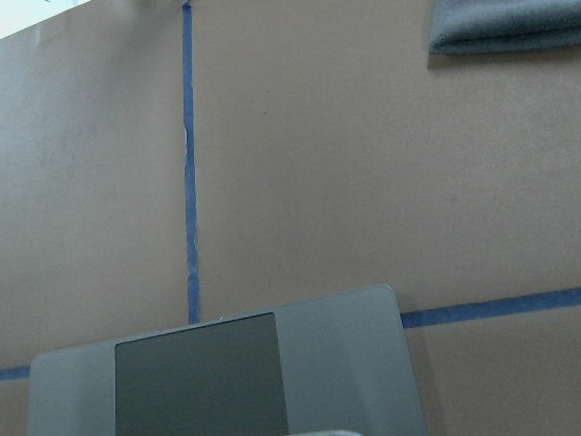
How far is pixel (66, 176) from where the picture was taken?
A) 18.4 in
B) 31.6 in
A

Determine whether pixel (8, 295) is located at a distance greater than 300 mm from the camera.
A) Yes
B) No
A

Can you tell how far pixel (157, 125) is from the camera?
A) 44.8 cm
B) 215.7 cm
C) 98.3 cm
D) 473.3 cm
A

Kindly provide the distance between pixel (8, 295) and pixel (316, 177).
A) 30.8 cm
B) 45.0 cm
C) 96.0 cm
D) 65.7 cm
A

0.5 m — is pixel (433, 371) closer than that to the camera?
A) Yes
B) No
A

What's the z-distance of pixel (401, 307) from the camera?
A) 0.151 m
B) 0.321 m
B

